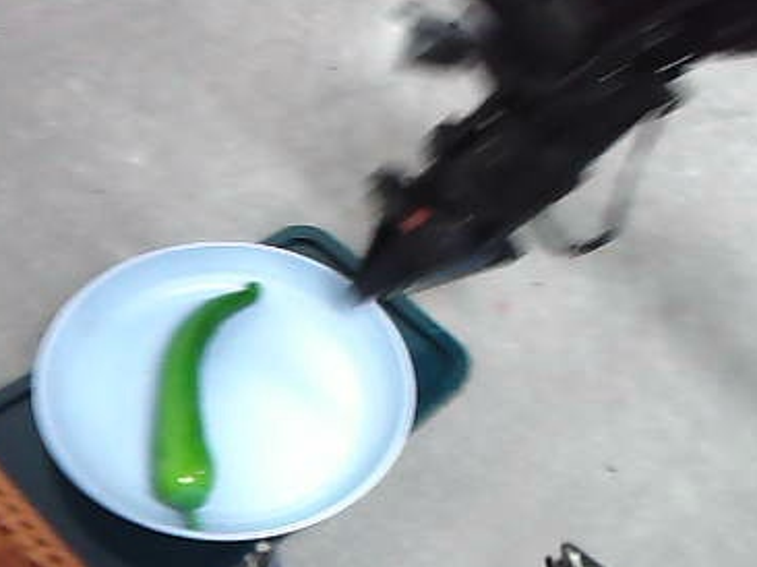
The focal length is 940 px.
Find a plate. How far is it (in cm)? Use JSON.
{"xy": [309, 388], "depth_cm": 55.0}
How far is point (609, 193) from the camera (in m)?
0.711
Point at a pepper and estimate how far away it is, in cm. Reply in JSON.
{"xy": [180, 460], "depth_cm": 47.7}
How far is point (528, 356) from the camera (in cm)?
60.2
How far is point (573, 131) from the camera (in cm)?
43.0
